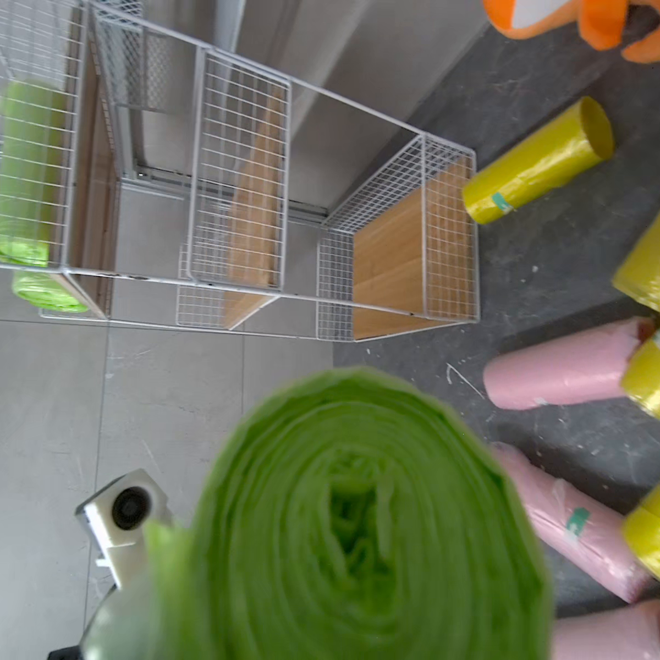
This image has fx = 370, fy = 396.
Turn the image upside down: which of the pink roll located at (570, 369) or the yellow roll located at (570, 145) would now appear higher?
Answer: the pink roll
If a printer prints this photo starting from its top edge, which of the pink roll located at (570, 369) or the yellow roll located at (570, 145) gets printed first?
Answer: the yellow roll
